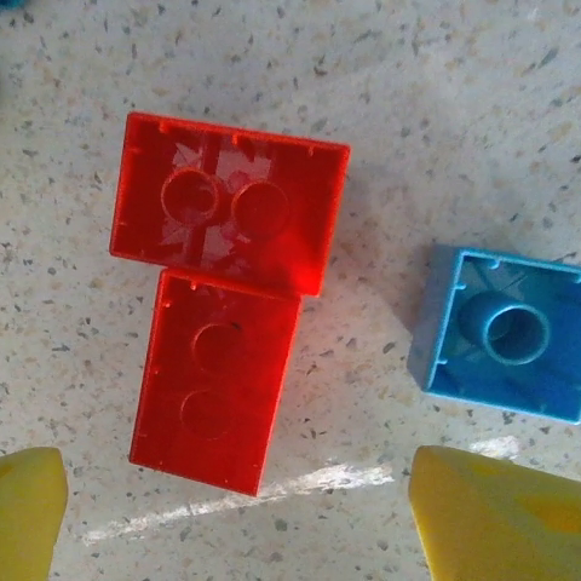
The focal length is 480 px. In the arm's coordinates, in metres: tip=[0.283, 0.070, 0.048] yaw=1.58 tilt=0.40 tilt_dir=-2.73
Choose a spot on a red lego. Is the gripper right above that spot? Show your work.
Red lego: pixel (220, 341)
Where the gripper would land: (247, 440)
Error right in the image ≈ -0.006 m
Error up in the image ≈ 0.023 m
Image right, in the arm's axes = (cos(yaw), sin(yaw)) = (cos(1.58), sin(1.58)) = (-0.009, 1.000)
Image up, in the arm's axes = (-sin(yaw), cos(yaw)) = (-1.000, -0.009)
Move = error right · image right + error up · image up = -0.006 · (-0.009, 1.000) + 0.023 · (-1.000, -0.009) = (-0.023, -0.006) m
New position = tip + move = (0.283, 0.070) + (-0.023, -0.006) = (0.260, 0.064) m
Length of the move = √((-0.023)² + (-0.006)²) = 0.024 m
Lined up (within 0.02 m)? 0.024 ≥ 0.02, so no
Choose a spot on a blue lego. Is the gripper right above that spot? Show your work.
Blue lego: pixel (513, 327)
Where the gripper would land: (247, 440)
Error right in the image ≈ 0.059 m
Error up in the image ≈ 0.024 m
Image right, in the arm's axes = (cos(yaw), sin(yaw)) = (cos(1.58), sin(1.58)) = (-0.009, 1.000)
Image up, in the arm's axes = (-sin(yaw), cos(yaw)) = (-1.000, -0.009)
Move = error right · image right + error up · image up = 0.059 · (-0.009, 1.000) + 0.024 · (-1.000, -0.009) = (-0.025, 0.059) m
New position = tip + move = (0.283, 0.070) + (-0.025, 0.059) = (0.258, 0.129) m
Length of the move = √((-0.025)² + 0.059²) = 0.064 m
Lined up (within 0.02 m)? 0.064 ≥ 0.02, so no
